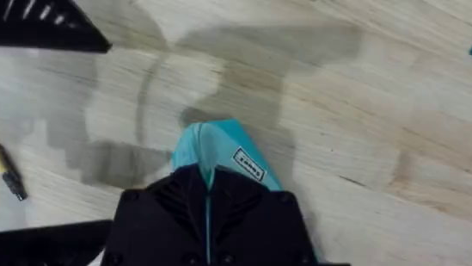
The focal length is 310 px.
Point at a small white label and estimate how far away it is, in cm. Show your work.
Pixel: (241, 157)
Opposite edges: (235, 152), (262, 178)
Apparent span = sqrt((262 - 235)**2 + (178 - 152)**2) = 37 px
Real span ~ 3.1 cm
Depth = focal length * real span / apparent span = 310 * 3.1 / 37 = 26.0 cm
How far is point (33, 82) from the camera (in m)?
0.314
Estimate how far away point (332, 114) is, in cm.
30.5
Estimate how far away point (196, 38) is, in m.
0.297
